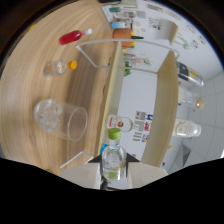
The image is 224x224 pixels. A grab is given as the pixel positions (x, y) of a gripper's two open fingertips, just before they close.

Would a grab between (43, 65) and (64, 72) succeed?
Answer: Yes

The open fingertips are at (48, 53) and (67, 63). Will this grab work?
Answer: No

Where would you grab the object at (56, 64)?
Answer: [[42, 67], [64, 75]]

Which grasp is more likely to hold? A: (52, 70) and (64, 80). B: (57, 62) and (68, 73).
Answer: B

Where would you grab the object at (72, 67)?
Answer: [[63, 58], [64, 74]]

